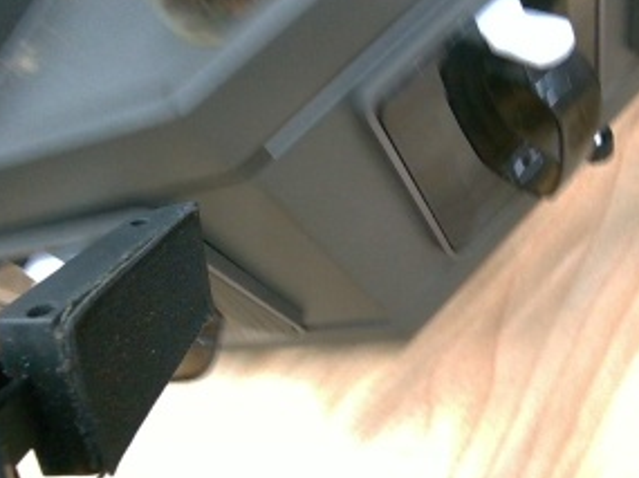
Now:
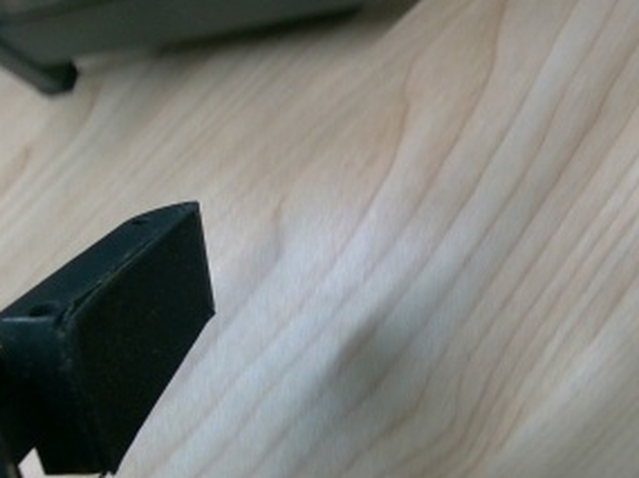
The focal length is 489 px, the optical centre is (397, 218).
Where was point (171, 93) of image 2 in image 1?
[250, 378]
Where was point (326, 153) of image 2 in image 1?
[372, 447]
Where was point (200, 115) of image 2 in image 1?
[274, 401]
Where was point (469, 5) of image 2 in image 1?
[474, 320]
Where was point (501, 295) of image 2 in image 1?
out of view
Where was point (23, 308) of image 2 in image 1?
on the gripper
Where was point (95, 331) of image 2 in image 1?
on the gripper
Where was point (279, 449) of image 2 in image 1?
out of view
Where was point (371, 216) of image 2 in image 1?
out of view
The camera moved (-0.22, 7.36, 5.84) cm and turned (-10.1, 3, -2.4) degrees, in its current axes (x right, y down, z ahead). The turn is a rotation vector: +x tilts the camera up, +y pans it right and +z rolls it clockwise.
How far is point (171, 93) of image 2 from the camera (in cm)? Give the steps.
In image 1: (250, 378)
Lens distortion: small
With the camera's turn undone = (250, 378) rotated by (10.1, -3, 2.4) degrees = (223, 282)
Shift in y = 282 - 93 = 189 px
Pixels from centre = 282 - 218 = 64 px
Depth = (focal length * move down - pixels from centre * move ahead) / shift = (489 * 7.36 - 64 * 5.84) / 189 = (3599.04 - 373.76) / 189 = 3225.28 / 189 = 17.1 cm
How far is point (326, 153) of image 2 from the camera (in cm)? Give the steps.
In image 1: (372, 447)
Lens distortion: small
With the camera's turn undone = (372, 447) rotated by (10.1, -3, 2.4) degrees = (341, 348)
Shift in y = 348 - 153 = 195 px
Pixels from centre = 348 - 218 = 130 px
Depth = (focal length * move down - pixels from centre * move ahead) / shift = (489 * 7.36 - 130 * 5.84) / 195 = (3599.04 - 759.2) / 195 = 2839.84 / 195 = 14.6 cm
